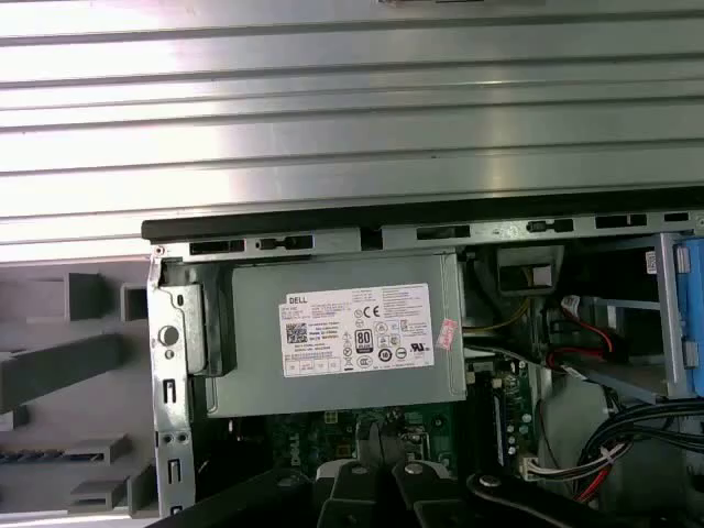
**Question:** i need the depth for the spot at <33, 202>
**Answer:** Around 37.9 centimetres.

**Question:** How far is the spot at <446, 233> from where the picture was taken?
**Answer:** Around 21.6 centimetres.

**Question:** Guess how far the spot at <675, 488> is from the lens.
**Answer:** Around 38.5 centimetres.

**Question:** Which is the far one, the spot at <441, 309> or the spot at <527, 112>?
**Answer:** The spot at <527, 112>.

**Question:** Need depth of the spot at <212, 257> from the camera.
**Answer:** Around 21.3 centimetres.

